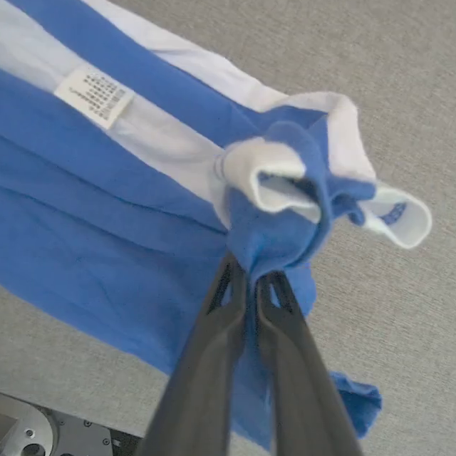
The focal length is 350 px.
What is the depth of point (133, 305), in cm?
17.1
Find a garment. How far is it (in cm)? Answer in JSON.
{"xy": [98, 206], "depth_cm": 17.1}
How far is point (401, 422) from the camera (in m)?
0.235
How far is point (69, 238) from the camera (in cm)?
17.1
